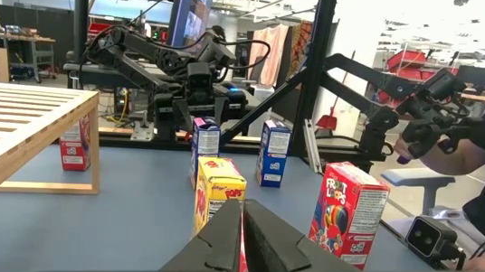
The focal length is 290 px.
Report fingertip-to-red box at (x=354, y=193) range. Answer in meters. 0.279
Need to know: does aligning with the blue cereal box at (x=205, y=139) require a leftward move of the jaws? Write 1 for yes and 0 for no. 1
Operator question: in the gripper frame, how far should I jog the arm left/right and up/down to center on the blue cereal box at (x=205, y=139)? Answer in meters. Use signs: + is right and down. -0.027, 0.082
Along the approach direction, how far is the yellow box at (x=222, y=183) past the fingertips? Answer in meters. 0.181
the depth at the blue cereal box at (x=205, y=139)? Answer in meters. 0.501
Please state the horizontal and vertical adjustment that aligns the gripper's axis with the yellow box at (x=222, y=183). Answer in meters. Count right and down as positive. -0.003, 0.071
